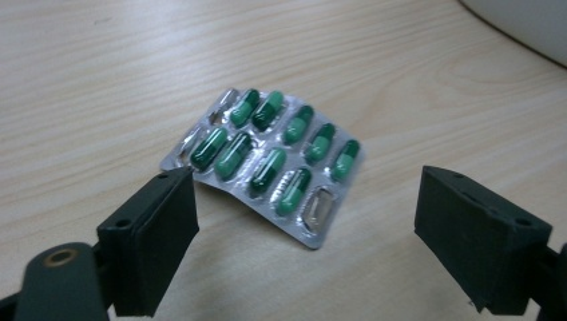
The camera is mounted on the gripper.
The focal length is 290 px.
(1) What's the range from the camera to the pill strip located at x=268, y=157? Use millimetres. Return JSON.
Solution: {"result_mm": 115}
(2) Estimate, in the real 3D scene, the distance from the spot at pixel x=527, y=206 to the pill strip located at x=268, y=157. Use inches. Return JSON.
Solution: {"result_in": 4.6}
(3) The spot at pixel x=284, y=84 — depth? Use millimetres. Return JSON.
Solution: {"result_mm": 164}
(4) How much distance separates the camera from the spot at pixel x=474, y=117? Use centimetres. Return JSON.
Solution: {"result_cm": 15.6}
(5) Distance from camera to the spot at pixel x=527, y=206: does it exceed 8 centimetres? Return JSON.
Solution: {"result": true}
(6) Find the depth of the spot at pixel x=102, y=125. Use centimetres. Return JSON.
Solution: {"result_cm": 14.5}
